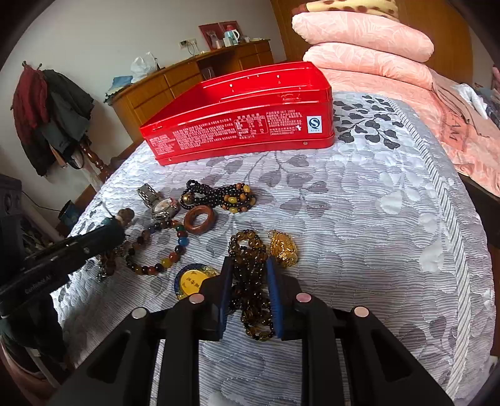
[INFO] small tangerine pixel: no small tangerine in view
[INFO] camera depth of the watch: 19.2cm
[INFO] the red box seen at (237, 125) depth (from camera): 19.0cm
